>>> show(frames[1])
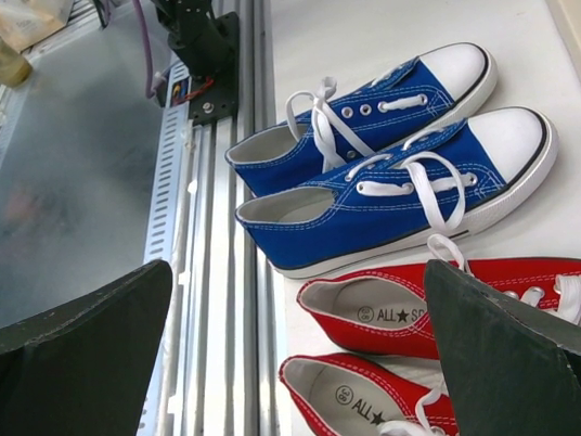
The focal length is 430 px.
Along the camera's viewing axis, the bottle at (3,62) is 80.3 cm out.
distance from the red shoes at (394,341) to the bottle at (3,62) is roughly 88.5 cm
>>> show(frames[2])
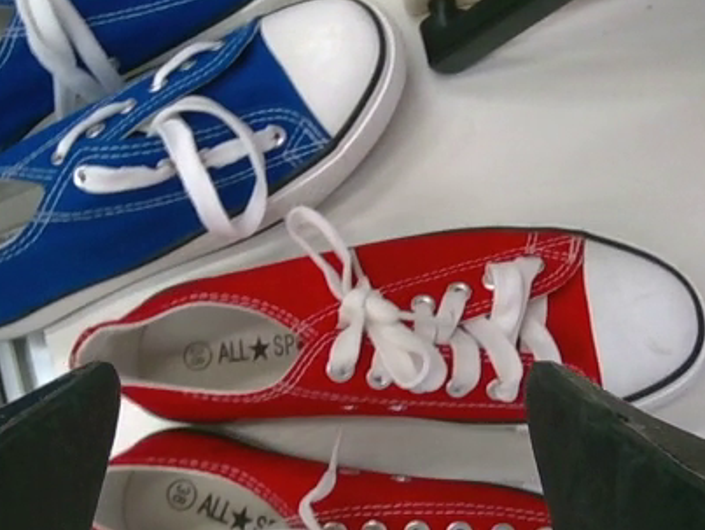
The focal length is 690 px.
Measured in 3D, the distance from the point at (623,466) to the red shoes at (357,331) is 14.9 cm.
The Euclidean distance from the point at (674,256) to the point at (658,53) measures 10.1 cm.
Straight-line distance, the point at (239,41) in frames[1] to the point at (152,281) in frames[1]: 52.4 cm.
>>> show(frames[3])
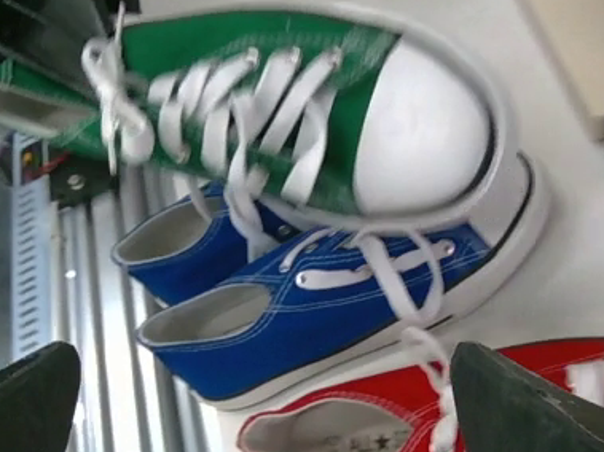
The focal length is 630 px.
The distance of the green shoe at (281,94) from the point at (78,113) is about 10.1 cm.
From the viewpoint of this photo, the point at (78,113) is 28.8 cm away.
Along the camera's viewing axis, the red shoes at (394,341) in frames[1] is 26.8 cm out.
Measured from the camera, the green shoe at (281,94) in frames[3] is 25.1 cm away.
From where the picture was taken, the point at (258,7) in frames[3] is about 27.8 cm away.
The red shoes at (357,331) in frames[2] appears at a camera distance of 24.5 cm.
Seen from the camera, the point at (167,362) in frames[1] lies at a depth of 40.5 cm.
